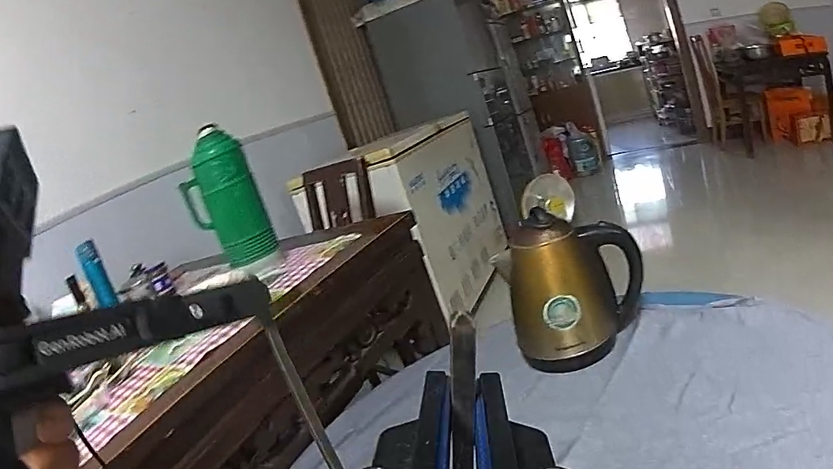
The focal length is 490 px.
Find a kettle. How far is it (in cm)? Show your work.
Position in the image: (568, 313)
Endpoints: (547, 371), (579, 227)
Size in the image = √((579 − 547)² + (371 − 227)²) = 148 px
Real size ≈ 21.9 cm
Distance from the camera = focal length × real size ÷ size in the image = 490 × 21.9 ÷ 148 = 72.5 cm
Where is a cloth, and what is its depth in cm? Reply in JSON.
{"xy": [752, 409], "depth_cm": 48.6}
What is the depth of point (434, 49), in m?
2.869
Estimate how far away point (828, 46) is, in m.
3.224
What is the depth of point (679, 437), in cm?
50.0
